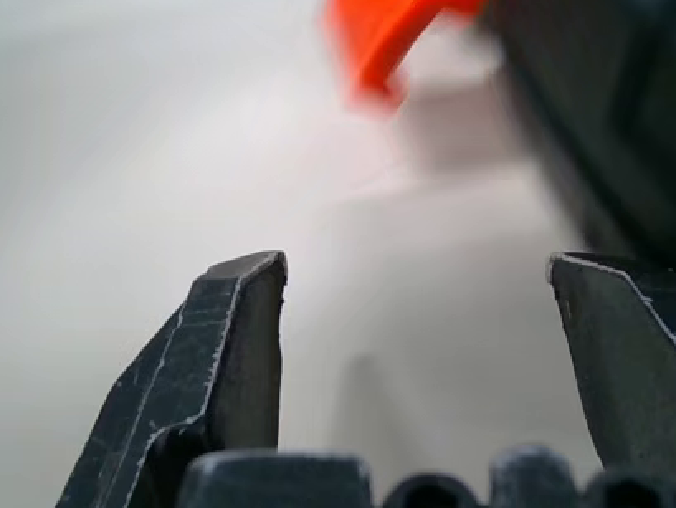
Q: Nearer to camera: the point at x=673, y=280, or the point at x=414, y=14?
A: The point at x=673, y=280.
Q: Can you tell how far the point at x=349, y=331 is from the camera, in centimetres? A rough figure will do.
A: 12 centimetres.
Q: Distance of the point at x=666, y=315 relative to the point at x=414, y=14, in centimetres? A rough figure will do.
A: 6 centimetres.
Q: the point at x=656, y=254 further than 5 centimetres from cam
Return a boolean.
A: True
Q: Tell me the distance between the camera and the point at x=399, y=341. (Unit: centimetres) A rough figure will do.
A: 11 centimetres.
